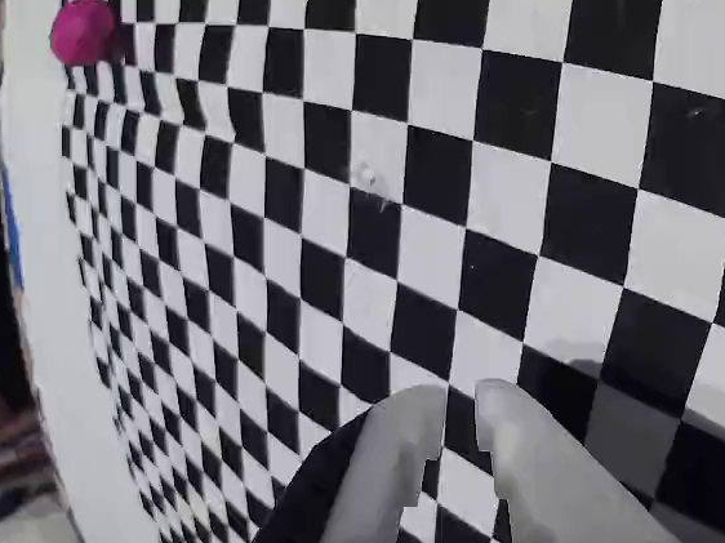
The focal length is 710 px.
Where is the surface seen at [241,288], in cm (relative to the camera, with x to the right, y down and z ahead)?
(-4.1, 0.6, 23.8)

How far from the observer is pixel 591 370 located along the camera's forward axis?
13.6 cm

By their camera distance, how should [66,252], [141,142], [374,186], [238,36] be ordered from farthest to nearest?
[66,252] > [141,142] > [238,36] > [374,186]

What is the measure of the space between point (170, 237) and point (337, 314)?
10.6cm

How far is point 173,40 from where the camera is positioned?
23.9 cm

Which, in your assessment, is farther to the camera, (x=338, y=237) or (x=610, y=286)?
(x=338, y=237)

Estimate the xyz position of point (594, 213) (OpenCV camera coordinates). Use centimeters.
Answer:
(4.3, -1.1, 12.8)

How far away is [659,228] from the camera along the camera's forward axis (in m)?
0.12

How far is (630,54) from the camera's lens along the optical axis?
0.372ft

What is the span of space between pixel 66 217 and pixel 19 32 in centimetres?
16.5

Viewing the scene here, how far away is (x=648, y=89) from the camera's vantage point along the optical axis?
11.3cm

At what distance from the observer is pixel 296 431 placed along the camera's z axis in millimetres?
232

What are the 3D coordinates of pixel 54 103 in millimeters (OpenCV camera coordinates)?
(-190, -102, 378)

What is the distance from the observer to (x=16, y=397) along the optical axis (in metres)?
0.75

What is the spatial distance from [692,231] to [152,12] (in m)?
0.22

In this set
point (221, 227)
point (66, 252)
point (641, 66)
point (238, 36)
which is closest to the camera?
point (641, 66)

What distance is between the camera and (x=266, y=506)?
0.27 m

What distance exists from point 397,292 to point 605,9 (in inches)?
3.49

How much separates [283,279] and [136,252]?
0.12 metres

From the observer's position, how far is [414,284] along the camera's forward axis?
171mm

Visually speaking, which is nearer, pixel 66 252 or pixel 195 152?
pixel 195 152

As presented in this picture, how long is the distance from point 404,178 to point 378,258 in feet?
0.08

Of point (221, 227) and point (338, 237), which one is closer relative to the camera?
point (338, 237)
